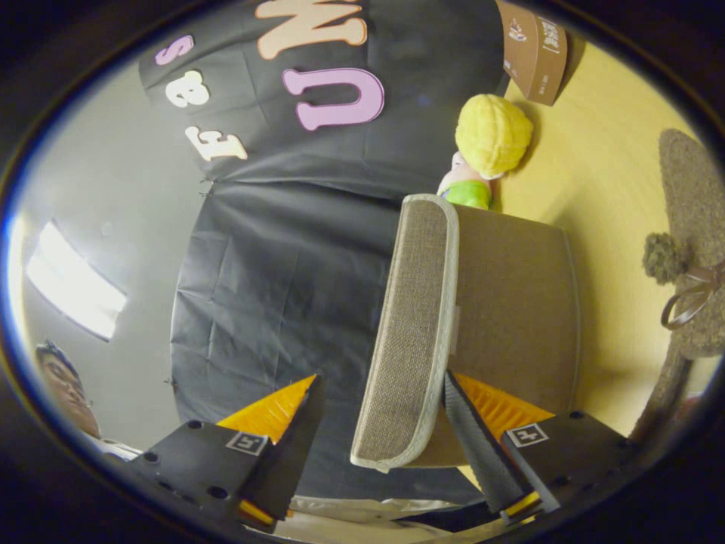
Input: the depth at the yellow knitted ball-shaped toy at (492, 134)? No need to be exact.
Output: 10 inches
Input: So how far away from us is the spot at (473, 103) in this picture? No need to be exact.
Output: 11 inches
Input: Distance of the brown woven-fabric storage box at (522, 302) from the lens? No need to be exact.
Output: 6 inches
Input: Between the spot at (322, 360) and the spot at (440, 255), what's closest to the camera?
Output: the spot at (440, 255)
Input: Is it more than 3 inches from the camera to the spot at (453, 216)? True or false?
Output: true
